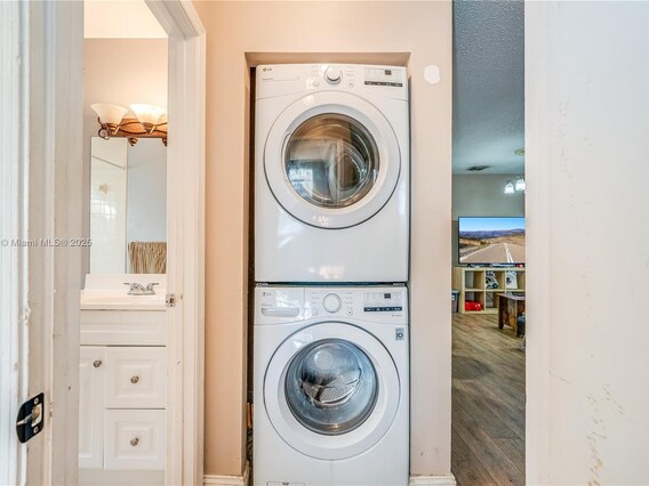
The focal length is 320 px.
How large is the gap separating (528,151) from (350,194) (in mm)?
956

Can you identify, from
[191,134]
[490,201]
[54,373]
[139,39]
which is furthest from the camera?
[490,201]

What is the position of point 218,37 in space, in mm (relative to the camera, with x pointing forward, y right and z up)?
(1388, -464, 899)

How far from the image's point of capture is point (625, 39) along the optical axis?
0.41 m

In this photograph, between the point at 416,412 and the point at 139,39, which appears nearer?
the point at 416,412

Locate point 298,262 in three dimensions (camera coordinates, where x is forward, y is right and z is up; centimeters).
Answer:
(138, -11, -9)

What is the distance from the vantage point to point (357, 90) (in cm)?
137

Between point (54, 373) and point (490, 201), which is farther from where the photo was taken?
point (490, 201)

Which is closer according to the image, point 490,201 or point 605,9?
point 605,9

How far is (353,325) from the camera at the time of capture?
1365 mm

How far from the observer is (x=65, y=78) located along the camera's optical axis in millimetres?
521

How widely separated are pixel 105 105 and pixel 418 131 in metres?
1.77

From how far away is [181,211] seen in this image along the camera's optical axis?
125cm

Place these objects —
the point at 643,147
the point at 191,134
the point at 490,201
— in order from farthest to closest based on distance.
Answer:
the point at 490,201, the point at 191,134, the point at 643,147

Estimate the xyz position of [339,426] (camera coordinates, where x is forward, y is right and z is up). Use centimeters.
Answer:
(142, 6, -80)

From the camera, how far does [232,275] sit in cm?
141

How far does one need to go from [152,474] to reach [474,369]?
2693 millimetres

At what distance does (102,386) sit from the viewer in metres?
1.39

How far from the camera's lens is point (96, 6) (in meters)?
1.71

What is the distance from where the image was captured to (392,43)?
1.45m

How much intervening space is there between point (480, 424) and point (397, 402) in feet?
3.58

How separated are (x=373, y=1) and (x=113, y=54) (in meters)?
1.56

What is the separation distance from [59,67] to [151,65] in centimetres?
173
